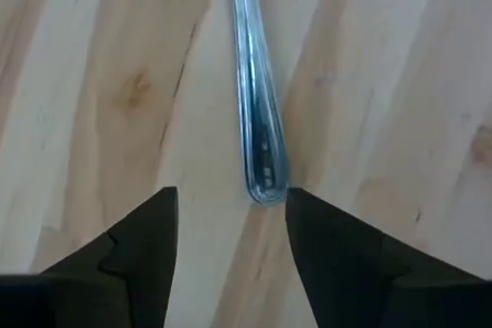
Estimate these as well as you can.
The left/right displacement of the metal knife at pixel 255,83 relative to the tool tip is 1.3 centimetres to the right.
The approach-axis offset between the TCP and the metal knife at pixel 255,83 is 5.5 centimetres.
